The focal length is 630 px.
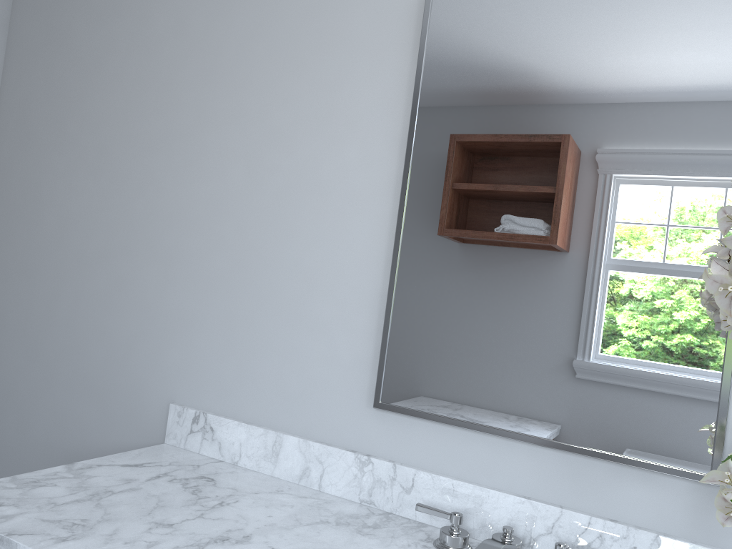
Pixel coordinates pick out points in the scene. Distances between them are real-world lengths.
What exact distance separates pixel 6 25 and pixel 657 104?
2.16 meters

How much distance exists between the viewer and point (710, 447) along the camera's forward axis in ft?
3.73

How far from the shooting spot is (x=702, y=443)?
1.14 m

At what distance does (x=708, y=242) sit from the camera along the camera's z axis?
1162 mm

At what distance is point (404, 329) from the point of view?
1.43 meters

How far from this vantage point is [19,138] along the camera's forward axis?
2159 millimetres

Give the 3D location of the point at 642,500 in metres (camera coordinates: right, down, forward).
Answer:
(0.52, 0.43, 1.20)

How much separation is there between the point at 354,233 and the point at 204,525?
72cm

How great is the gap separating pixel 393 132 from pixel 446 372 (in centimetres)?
58

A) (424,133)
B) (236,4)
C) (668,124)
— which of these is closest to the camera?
(668,124)

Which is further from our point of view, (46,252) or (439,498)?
(46,252)

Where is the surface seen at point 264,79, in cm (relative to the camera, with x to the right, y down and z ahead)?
(-27, -52, 170)

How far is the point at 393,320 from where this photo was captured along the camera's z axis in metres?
1.44

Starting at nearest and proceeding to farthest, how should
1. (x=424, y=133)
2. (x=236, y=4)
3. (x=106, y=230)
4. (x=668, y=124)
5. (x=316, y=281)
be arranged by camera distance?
(x=668, y=124)
(x=424, y=133)
(x=316, y=281)
(x=236, y=4)
(x=106, y=230)

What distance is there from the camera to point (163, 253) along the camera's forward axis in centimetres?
181

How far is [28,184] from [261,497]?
139 centimetres

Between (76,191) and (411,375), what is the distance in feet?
4.19

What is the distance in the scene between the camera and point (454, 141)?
141cm

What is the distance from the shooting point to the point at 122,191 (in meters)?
1.91

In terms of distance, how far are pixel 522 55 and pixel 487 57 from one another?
0.08m

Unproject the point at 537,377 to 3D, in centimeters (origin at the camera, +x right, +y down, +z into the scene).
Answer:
(35, 21, 128)

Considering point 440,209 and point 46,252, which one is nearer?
point 440,209

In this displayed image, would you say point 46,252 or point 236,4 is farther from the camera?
point 46,252
